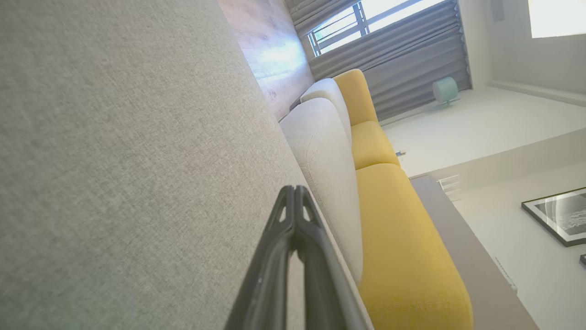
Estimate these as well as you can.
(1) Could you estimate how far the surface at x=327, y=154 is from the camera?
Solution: roughly 77cm
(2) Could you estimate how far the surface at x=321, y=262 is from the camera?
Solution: roughly 6cm
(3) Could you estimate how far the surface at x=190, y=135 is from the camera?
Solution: roughly 18cm
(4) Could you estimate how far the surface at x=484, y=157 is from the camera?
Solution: roughly 170cm
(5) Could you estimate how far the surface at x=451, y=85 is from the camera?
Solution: roughly 275cm
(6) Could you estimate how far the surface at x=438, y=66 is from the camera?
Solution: roughly 314cm
